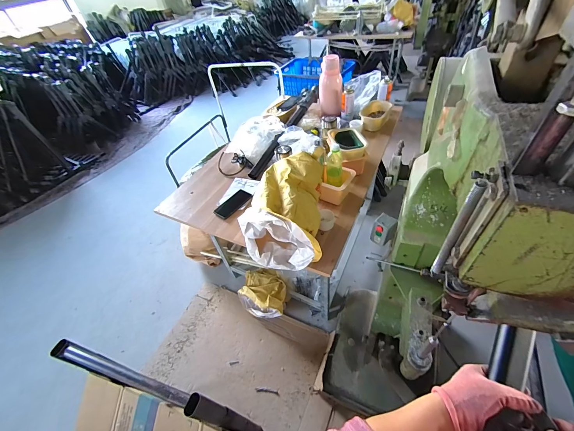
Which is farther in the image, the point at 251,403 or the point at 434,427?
the point at 251,403

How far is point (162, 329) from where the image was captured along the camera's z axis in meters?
1.558

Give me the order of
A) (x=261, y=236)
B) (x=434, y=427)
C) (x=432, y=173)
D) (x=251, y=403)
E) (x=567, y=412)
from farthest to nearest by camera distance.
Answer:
(x=251, y=403)
(x=567, y=412)
(x=261, y=236)
(x=432, y=173)
(x=434, y=427)

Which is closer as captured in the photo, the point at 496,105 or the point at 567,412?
the point at 496,105

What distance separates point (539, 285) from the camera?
24.1cm

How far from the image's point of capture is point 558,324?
0.270 metres

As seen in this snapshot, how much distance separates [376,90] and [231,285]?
4.754 ft

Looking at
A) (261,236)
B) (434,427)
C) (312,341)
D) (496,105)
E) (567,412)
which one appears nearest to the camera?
(496,105)

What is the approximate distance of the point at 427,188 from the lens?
0.556 metres

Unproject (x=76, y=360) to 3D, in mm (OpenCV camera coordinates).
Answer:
(-562, 388, 698)

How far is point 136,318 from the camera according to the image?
5.221 feet

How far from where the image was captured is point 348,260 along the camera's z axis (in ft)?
5.327

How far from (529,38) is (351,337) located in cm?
133.6

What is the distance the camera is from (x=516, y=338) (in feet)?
1.315

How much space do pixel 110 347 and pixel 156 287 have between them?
0.401 m

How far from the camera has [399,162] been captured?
0.762m

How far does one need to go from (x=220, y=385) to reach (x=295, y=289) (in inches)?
24.14

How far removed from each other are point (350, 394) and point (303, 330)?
0.361m

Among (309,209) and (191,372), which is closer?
(309,209)

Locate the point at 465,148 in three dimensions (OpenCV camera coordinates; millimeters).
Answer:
(226, -84, 332)

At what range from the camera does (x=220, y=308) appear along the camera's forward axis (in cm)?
158.6

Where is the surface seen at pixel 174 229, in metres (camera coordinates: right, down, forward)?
(-0.897, 0.110, 2.076)

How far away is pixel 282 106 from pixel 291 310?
3.898 ft
